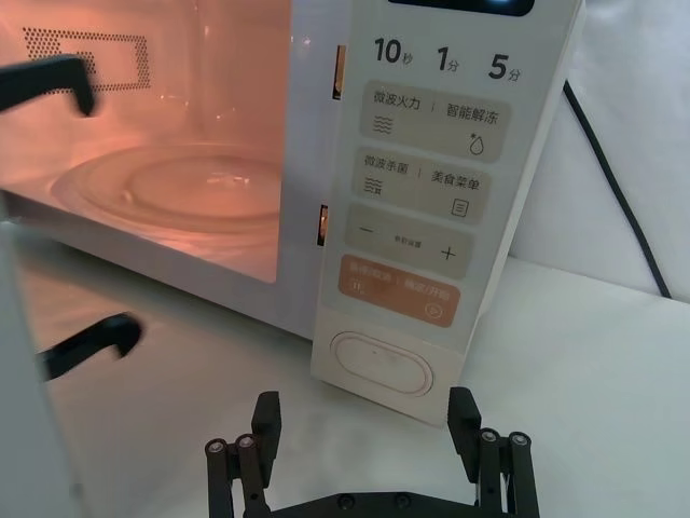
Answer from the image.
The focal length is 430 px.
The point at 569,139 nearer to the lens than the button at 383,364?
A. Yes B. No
B
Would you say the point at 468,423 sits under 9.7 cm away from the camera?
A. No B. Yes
A
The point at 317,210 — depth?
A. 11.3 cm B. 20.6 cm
B
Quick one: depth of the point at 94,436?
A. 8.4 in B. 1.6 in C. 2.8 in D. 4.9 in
A
